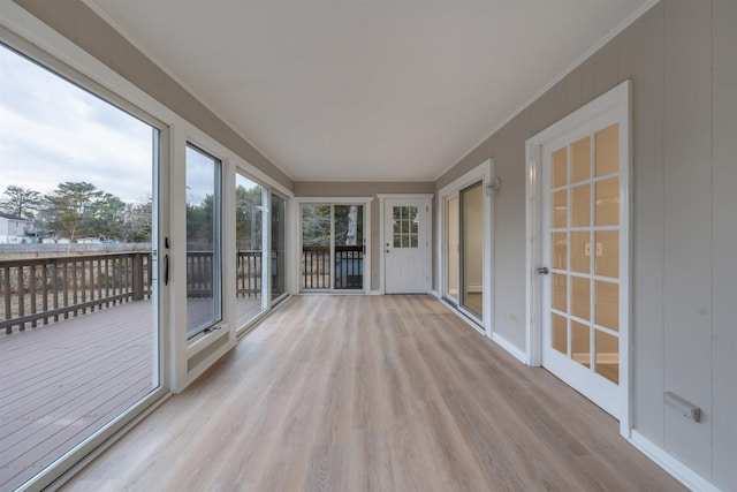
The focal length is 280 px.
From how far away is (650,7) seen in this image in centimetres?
142

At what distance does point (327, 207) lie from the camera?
579cm

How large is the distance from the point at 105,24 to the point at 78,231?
111 cm

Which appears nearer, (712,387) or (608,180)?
(712,387)

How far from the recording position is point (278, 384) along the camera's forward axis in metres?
2.17

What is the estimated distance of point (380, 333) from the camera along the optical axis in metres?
3.34

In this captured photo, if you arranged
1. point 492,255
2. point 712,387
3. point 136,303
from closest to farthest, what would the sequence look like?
point 712,387 → point 136,303 → point 492,255

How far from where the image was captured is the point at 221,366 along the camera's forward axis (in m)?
2.47

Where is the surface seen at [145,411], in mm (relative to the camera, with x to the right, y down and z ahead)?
(-1401, 1043, 1791)

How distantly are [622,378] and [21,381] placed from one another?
3289 mm

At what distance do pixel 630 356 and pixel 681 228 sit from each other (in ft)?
2.37

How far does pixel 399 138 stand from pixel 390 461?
307 cm

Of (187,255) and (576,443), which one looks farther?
(187,255)

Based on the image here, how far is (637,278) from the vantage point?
59.4 inches

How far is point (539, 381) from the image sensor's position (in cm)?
220

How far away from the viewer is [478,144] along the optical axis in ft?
11.6

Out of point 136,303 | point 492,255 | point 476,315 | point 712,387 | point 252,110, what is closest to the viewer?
point 712,387

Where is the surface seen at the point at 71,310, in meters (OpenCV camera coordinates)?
(-2.01, 0.44, 1.93)

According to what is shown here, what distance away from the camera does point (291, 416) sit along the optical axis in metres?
1.77

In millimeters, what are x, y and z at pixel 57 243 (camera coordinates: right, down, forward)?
(-1574, -12, 1439)

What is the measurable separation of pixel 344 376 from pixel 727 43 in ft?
8.92

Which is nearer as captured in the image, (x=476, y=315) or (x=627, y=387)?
(x=627, y=387)

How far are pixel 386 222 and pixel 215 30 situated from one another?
4330mm
